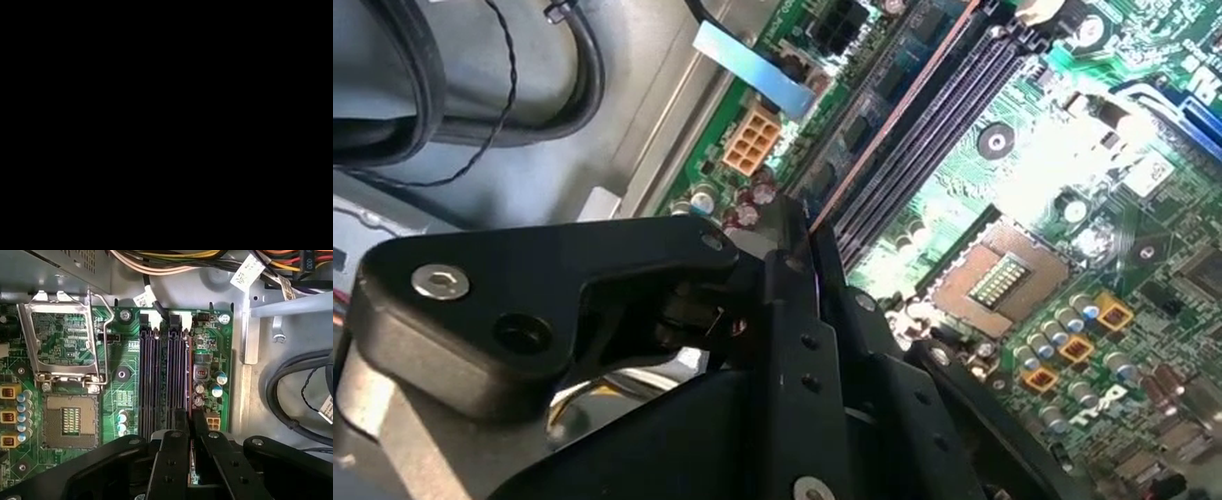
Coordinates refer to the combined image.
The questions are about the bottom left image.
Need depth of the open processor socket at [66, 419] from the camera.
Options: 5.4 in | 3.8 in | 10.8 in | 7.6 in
7.6 in
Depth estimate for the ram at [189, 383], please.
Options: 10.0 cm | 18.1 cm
18.1 cm
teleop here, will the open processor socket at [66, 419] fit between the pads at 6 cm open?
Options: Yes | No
Yes
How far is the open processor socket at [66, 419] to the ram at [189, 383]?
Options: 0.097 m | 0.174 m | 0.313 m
0.097 m
